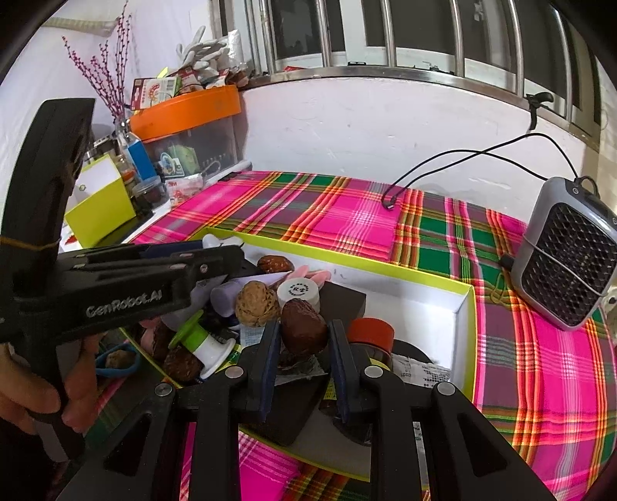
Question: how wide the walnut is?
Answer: It measures about 27 mm.

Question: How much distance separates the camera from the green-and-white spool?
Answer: About 126 mm from the camera.

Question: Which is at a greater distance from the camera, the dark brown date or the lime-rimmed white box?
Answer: The more distant is the lime-rimmed white box.

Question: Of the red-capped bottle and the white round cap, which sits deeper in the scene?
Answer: I think the white round cap.

